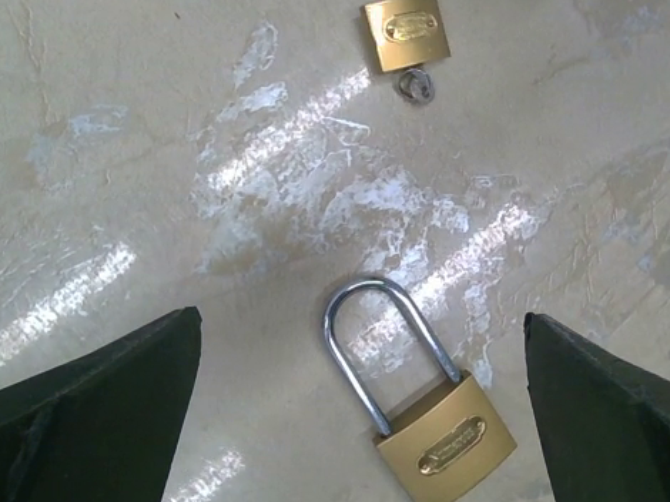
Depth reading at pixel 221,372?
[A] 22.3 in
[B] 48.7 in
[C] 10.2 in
C
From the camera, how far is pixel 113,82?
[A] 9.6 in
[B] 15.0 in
A
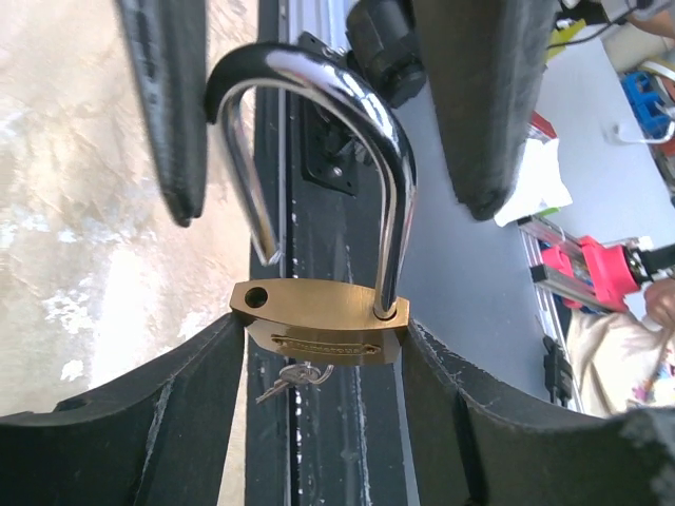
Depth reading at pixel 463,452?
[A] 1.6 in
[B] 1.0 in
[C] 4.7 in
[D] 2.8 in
D
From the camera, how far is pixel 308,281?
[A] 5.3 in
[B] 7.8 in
A
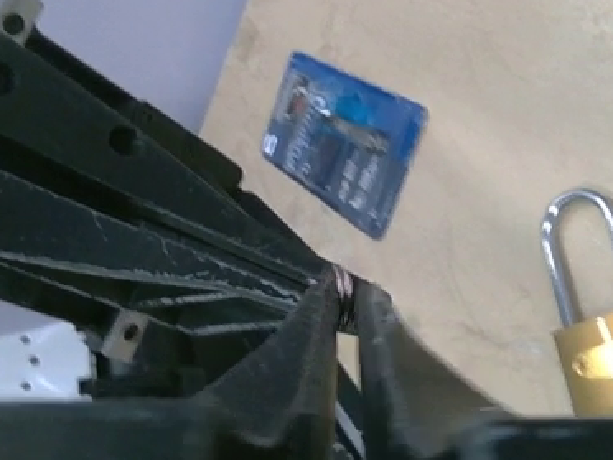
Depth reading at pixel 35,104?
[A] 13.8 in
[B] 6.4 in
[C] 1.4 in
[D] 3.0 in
B
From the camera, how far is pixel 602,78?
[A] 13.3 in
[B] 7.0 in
A
